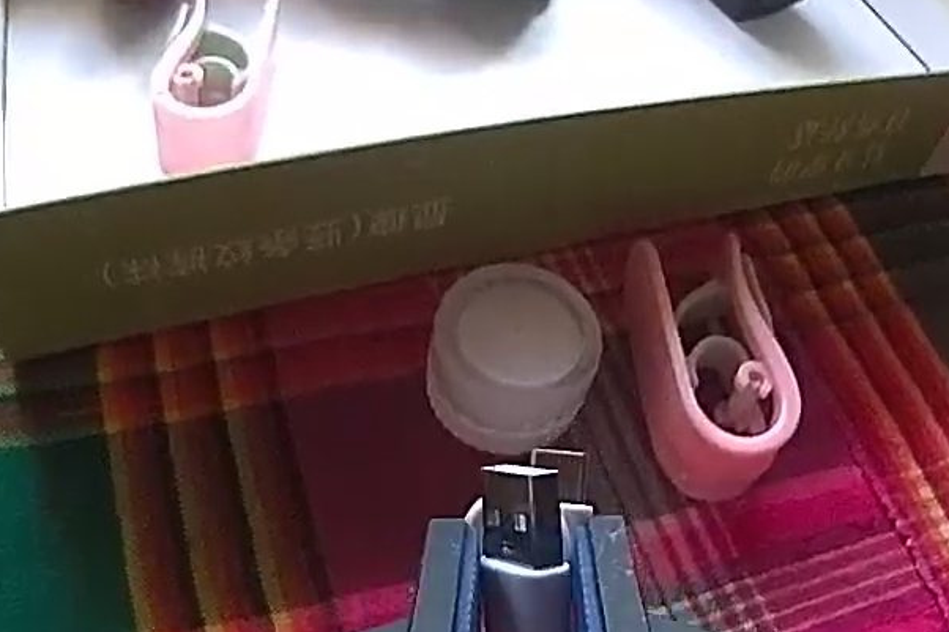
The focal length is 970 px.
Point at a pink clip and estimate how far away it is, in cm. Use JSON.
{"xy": [708, 361], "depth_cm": 16.7}
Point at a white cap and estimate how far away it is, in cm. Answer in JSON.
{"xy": [516, 341], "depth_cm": 15.4}
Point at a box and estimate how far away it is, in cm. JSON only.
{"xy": [481, 142], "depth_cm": 15.5}
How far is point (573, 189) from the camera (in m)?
0.17
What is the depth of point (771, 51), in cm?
24.5
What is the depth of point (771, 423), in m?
0.16
